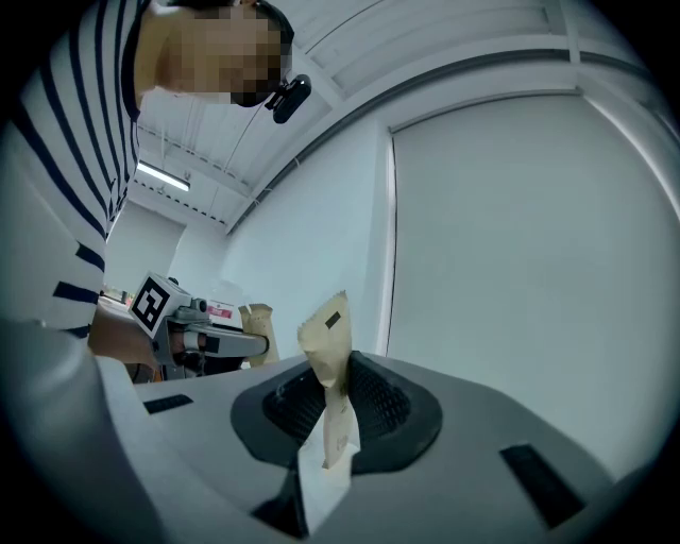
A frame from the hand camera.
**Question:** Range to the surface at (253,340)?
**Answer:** About 17.6 cm

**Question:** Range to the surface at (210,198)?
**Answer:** About 240.4 cm

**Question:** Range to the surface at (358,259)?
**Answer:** About 53.4 cm

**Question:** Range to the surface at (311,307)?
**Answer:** About 61.0 cm

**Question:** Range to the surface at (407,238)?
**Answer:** About 62.6 cm

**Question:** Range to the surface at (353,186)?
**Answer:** About 70.6 cm

